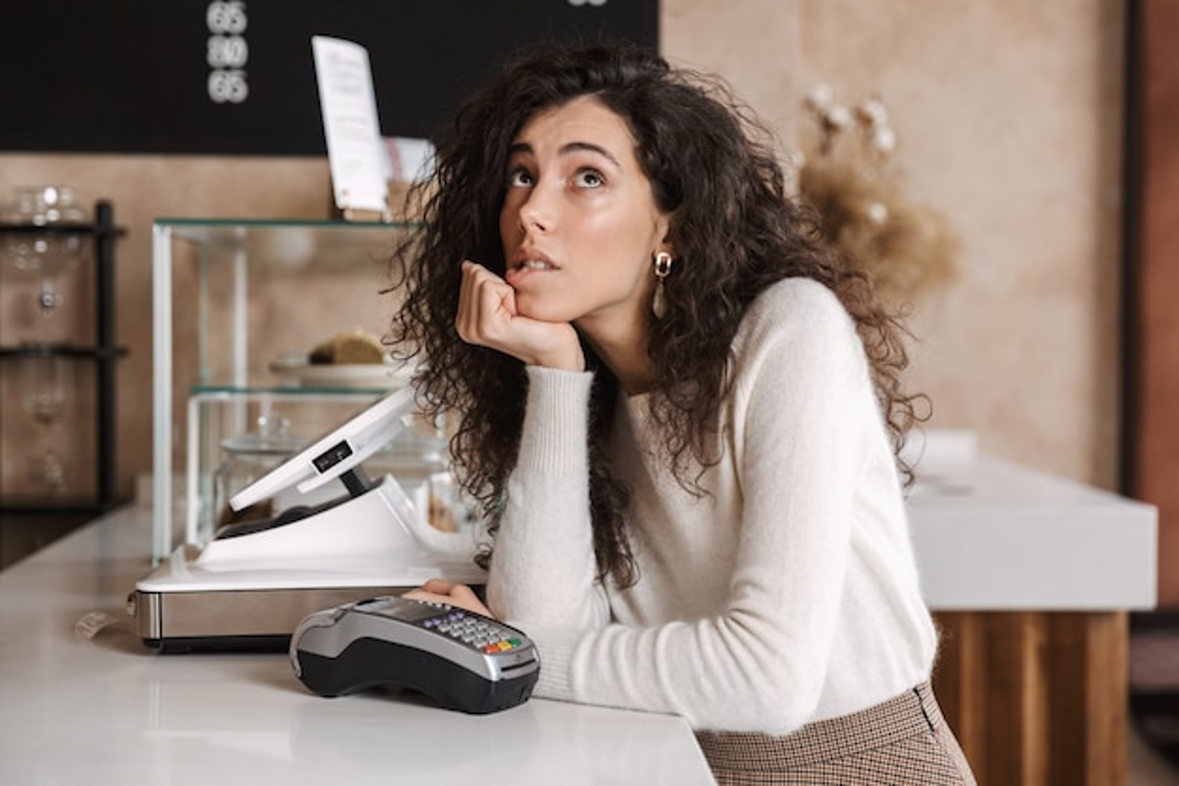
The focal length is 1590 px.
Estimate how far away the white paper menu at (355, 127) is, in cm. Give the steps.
Endpoints: (339, 39), (366, 219)
Actual size ≈ 24.5 cm
Size in pixels = sqrt((366 - 339)^2 + (219 - 39)^2) = 182 px
Distance from the camera = focal length * actual size / size in pixels = 1590 * 24.5 / 182 = 214.0 cm
